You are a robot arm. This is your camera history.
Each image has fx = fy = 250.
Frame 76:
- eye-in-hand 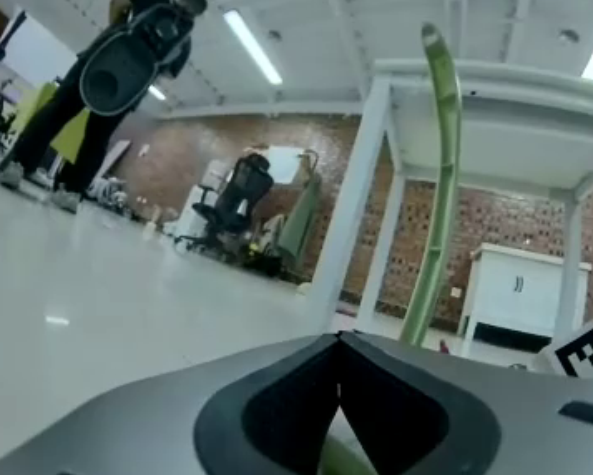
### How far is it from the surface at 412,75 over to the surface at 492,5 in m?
2.44 metres

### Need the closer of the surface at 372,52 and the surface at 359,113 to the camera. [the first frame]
the surface at 372,52

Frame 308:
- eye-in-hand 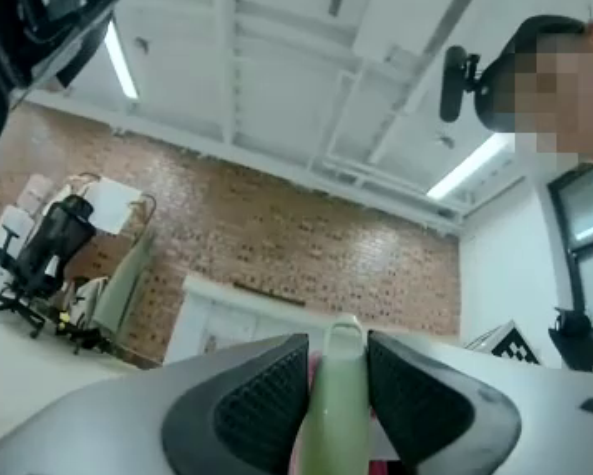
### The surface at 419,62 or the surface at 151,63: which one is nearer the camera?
the surface at 419,62

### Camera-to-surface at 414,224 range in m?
3.21 metres

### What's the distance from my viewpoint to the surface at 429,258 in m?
3.04 metres

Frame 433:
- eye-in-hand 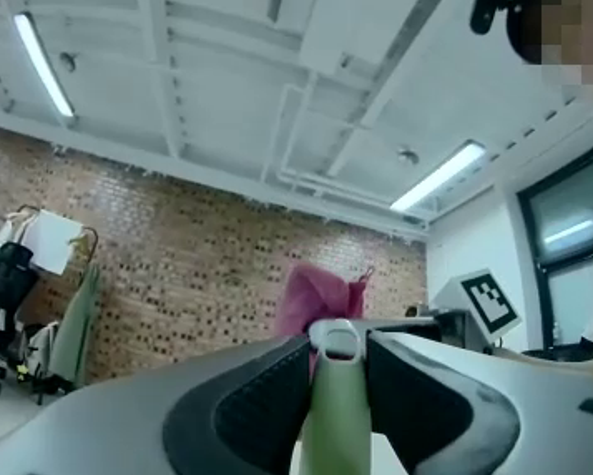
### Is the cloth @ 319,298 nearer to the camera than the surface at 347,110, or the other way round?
the cloth @ 319,298

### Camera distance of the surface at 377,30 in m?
1.07 metres

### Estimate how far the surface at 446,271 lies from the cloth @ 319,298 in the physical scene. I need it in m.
3.21 metres

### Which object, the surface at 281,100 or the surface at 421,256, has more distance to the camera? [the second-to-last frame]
the surface at 421,256

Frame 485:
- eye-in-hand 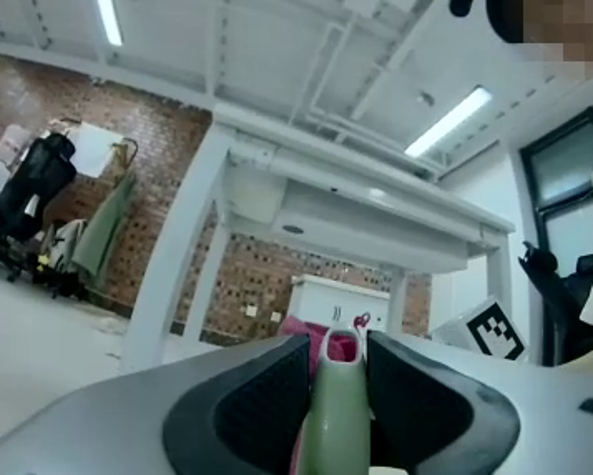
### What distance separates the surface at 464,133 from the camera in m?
2.65 metres

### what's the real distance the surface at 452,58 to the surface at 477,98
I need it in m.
0.53 metres

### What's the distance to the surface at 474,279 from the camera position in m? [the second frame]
2.73 metres

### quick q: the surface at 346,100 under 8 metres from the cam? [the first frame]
yes

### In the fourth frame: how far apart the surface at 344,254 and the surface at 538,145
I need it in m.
3.05 metres

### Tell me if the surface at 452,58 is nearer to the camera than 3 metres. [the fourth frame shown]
yes

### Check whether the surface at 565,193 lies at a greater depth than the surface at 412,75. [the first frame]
yes

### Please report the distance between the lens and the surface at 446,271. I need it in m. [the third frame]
2.81 metres

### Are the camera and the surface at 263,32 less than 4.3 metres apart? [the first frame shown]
yes

